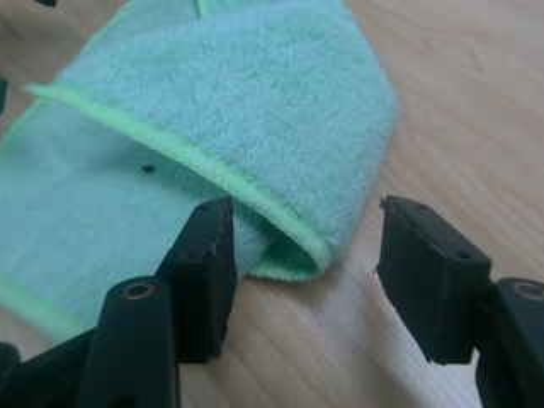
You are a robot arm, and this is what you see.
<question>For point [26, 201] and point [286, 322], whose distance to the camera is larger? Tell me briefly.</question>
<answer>Point [26, 201] is farther.</answer>
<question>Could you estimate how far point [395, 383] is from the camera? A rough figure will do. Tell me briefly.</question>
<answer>Approximately 12cm.</answer>
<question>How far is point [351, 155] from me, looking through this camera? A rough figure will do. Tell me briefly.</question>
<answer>12cm, roughly.</answer>
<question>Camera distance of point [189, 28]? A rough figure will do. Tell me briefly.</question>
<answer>Somewhere near 14cm.</answer>
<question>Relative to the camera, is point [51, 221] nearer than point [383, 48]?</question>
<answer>Yes.</answer>
